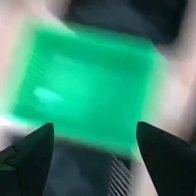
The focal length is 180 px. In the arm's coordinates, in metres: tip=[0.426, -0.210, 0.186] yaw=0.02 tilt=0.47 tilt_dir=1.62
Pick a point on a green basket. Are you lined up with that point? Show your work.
Green basket: at (82, 87)
Where the gripper would land: (86, 124)
Gap right in the picture: about -0.006 m
Gap up in the picture: about 0.054 m
Picture right, in the arm's axes = (cos(yaw), sin(yaw)) = (cos(0.02), sin(0.02)) = (1.000, 0.020)
Picture up, in the arm's axes = (-sin(yaw), cos(yaw)) = (-0.020, 1.000)
Move = gap right * picture right + gap up * picture up = -0.006 * (1.000, 0.020) + 0.054 * (-0.020, 1.000) = (-0.007, 0.054) m
Target = tip + move = (0.426, -0.210) + (-0.007, 0.054) = (0.419, -0.156) m
Length of the move = sqrt((-0.007)^2 + 0.054^2) = 0.054 m
Lined up (within 0.02 m)? 0.054 >= 0.02, so no
